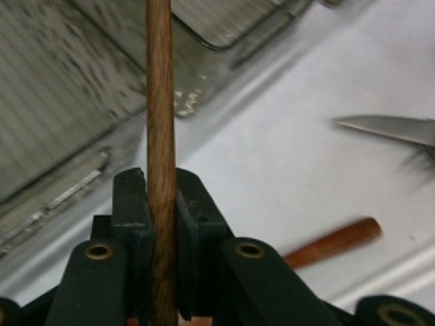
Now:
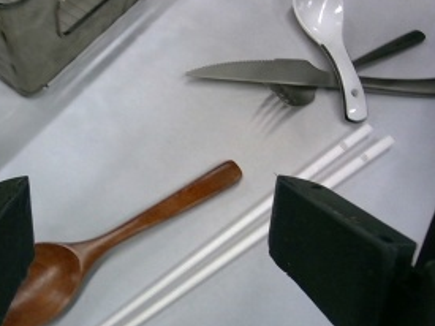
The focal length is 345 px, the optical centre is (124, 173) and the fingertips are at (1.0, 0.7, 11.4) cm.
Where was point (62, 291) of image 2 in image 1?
out of view
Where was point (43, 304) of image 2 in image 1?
out of view
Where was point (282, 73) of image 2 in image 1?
[430, 135]
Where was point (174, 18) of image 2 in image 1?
[322, 58]
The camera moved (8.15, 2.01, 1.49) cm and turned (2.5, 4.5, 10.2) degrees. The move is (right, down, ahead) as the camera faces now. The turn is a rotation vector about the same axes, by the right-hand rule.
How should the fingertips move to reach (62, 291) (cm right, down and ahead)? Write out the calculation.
Match in image 1: out of view, so can't triangulate
Estimated depth ≈ 18.1 cm
Right of the camera = (x - centre x) × depth / focal length = (62 - 124) × 18.1 / 345 = -3.3 cm
Down from the camera = (y - centre y) × depth / focal length = (291 - 173) × 18.1 / 345 = 6.2 cm
Offset = (right, down, depth) - fingertips = (-3.3, 6.2, 18.1) - (1.0, 0.7, 11.4) = (-4.3, 5.5, 6.7) cm
Would closing now pinch that exact spot? no
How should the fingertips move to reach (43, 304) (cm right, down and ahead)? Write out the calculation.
Match in image 1: out of view, so can't triangulate
Estimated depth ≈ 17.7 cm
Right of the camera = (x - centre x) × depth / focal length = (43 - 124) × 17.7 / 345 = -4.2 cm
Down from the camera = (y - centre y) × depth / focal length = (304 - 173) × 17.7 / 345 = 6.7 cm
Offset = (right, down, depth) - fingertips = (-4.2, 6.7, 17.7) - (1.0, 0.7, 11.4) = (-5.2, 6.0, 6.3) cm
Would closing now pinch that exact spot? no
